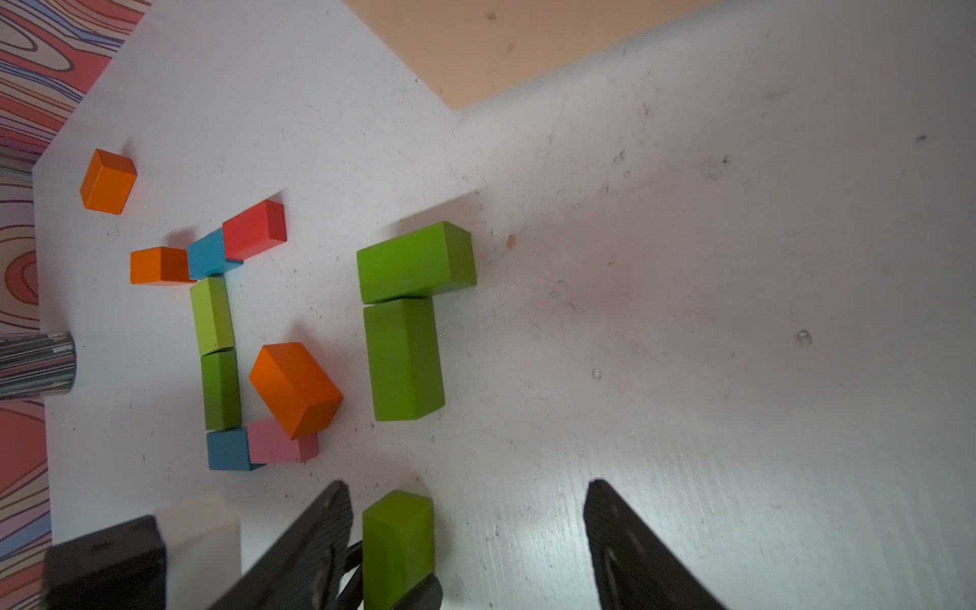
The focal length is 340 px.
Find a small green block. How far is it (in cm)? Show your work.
Position in the image: (208, 293)
Edge pixels: (206, 278), (217, 350)
Size in the image = sqrt((217 - 206)^2 + (350 - 278)^2) = 73 px
Actual size ≈ 6.1 cm
Depth = focal length * actual size / size in the image = 340 * 6.1 / 73 = 28.4 cm
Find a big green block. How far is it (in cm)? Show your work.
Position in the image: (398, 519)
Edge pixels: (362, 550), (434, 550)
Size in the image = 434 - 362 = 72 px
Actual size ≈ 4.1 cm
Depth = focal length * actual size / size in the image = 340 * 4.1 / 72 = 19.4 cm
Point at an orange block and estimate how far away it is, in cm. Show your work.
Position in the image: (296, 388)
Edge pixels: (266, 345), (324, 428)
Size in the image = sqrt((324 - 266)^2 + (428 - 345)^2) = 101 px
Actual size ≈ 6.8 cm
Depth = focal length * actual size / size in the image = 340 * 6.8 / 101 = 22.9 cm
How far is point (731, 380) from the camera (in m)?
0.14
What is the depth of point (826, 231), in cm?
13.0
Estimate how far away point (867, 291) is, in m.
0.12
